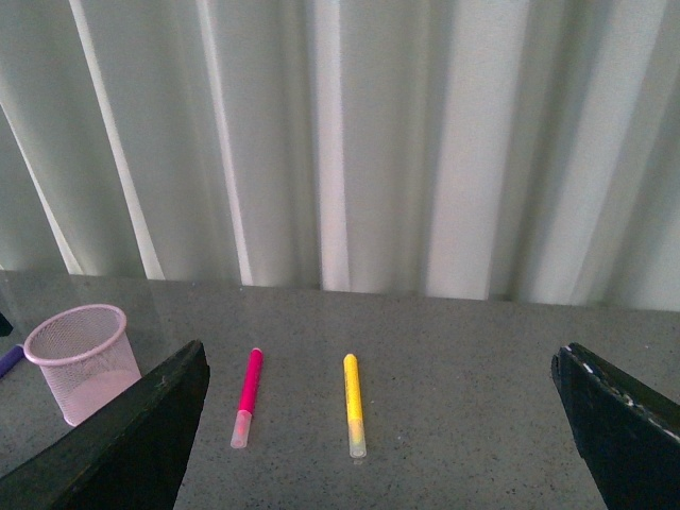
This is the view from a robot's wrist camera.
depth of pixel (84, 157): 63.6 centimetres.
distance from camera to pixel (439, 201): 58.7 centimetres.
depth reading for pixel (67, 264): 71.9 centimetres.
distance from camera to pixel (7, 296): 66.7 centimetres.
Distance (pixel (233, 51), pixel (439, 201)): 32.6 centimetres.
far object pixel (164, 100) vs pixel (294, 443): Pixel (164, 100).
